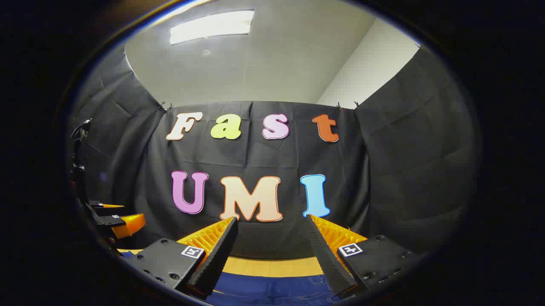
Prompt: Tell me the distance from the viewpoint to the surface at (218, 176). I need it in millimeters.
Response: The camera is 722 mm from the surface at (218, 176).

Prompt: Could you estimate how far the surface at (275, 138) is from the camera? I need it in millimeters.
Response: Depth: 845 mm.

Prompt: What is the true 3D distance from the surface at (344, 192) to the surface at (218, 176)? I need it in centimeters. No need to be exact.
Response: About 75 cm.

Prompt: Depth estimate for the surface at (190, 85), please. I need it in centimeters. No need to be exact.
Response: Roughly 158 cm from the viewpoint.

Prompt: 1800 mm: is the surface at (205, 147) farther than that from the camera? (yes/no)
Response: no

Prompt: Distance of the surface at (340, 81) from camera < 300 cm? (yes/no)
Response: yes

